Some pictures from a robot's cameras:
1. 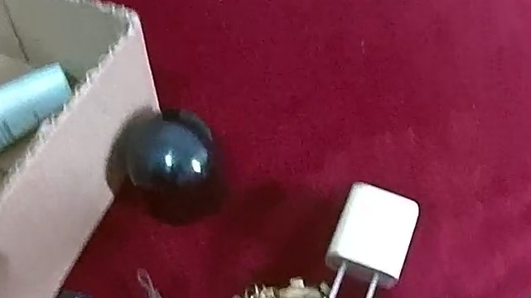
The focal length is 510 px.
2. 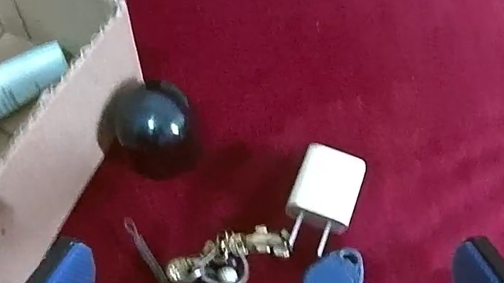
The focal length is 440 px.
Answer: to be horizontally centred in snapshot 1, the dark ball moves right.
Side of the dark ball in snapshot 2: left.
